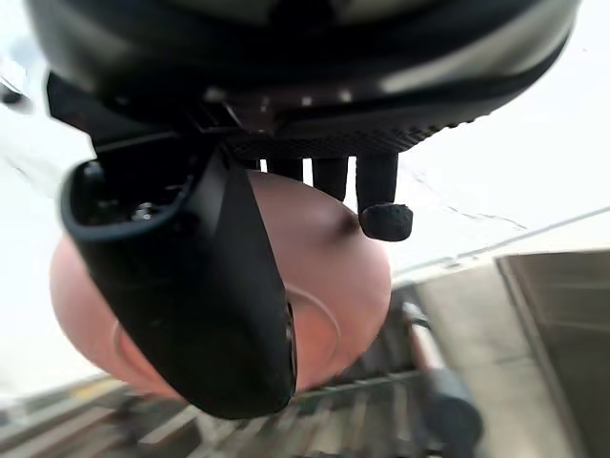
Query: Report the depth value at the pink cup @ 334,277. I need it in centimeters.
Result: 10.9cm
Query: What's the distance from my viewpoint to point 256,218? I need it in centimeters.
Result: 7.5cm
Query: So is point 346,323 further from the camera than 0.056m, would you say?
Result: yep
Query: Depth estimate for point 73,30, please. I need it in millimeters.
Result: 45mm
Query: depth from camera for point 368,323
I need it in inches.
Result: 4.7in
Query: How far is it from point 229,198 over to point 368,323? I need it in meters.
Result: 0.085m
